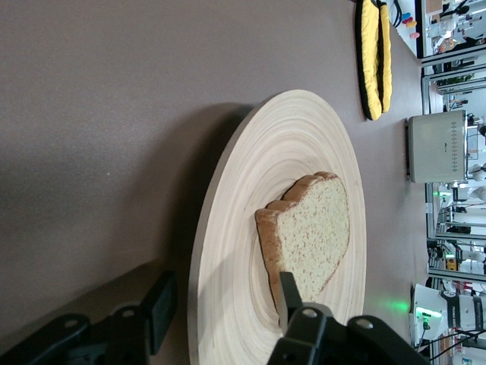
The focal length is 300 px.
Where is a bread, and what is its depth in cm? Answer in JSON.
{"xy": [302, 227], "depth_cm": 26.5}
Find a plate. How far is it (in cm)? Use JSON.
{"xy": [292, 137], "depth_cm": 25.9}
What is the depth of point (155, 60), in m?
0.182
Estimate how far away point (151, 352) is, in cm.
12.1
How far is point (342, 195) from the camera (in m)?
0.328
